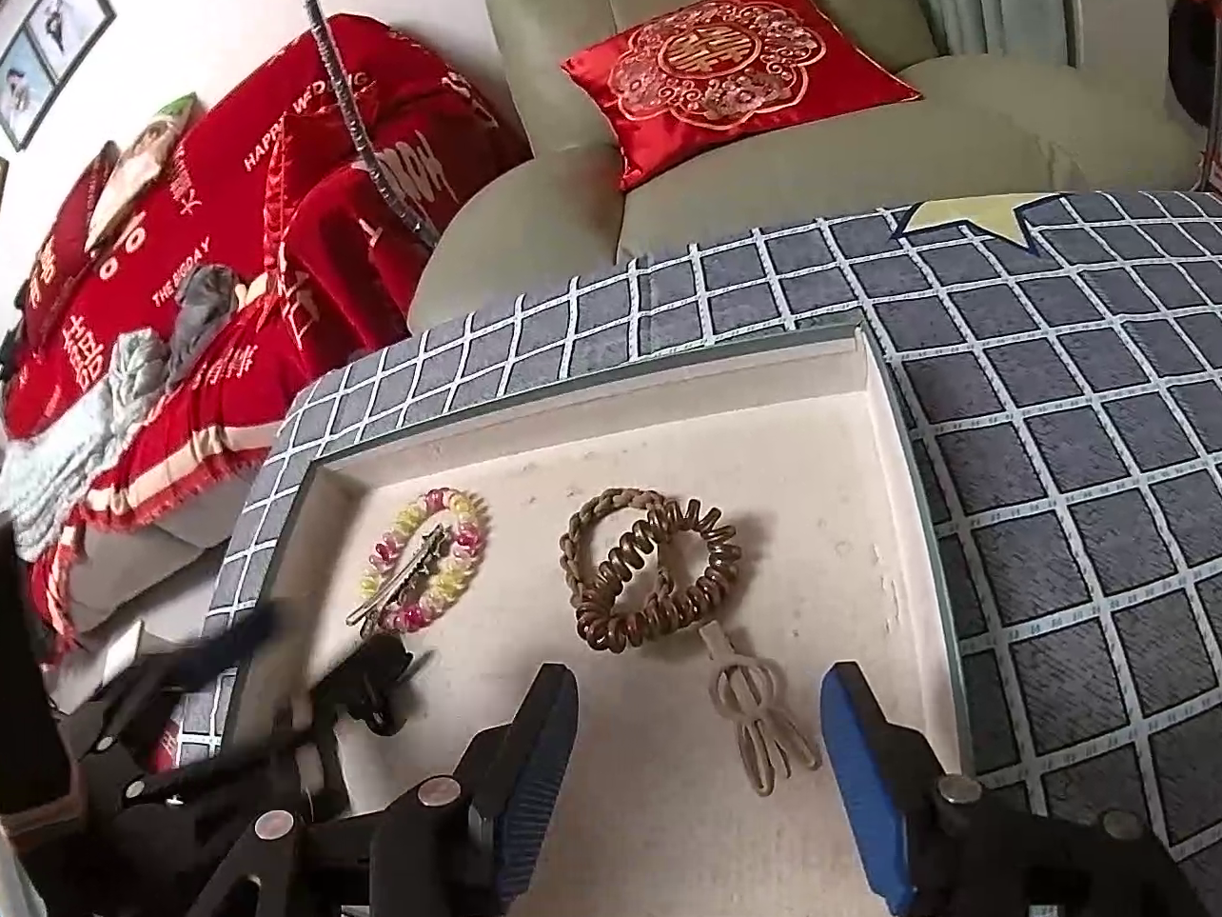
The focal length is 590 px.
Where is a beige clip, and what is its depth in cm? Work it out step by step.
Position in the image: (760, 718)
Edges: (721, 716), (783, 688)
Apparent size = √((783 - 721)² + (716 - 688)²) = 68 px
True size ≈ 2.1 cm
Distance = focal length · true size / apparent size = 590 · 2.1 / 68 = 18.2 cm
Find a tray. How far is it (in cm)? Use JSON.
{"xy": [911, 490], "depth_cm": 16.9}
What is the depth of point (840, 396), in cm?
23.1
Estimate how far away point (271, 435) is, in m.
0.838
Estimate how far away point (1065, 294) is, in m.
0.230
